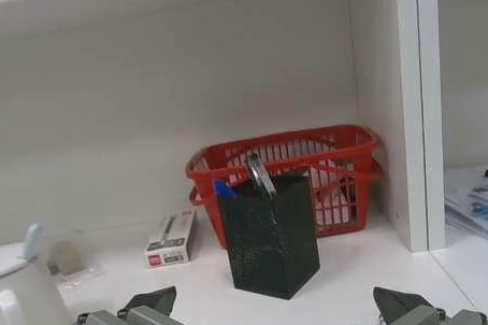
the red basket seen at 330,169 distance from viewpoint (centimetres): 49.6
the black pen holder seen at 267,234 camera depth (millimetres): 410
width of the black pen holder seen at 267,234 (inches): 3.7
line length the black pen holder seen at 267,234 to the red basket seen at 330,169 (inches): 5.3
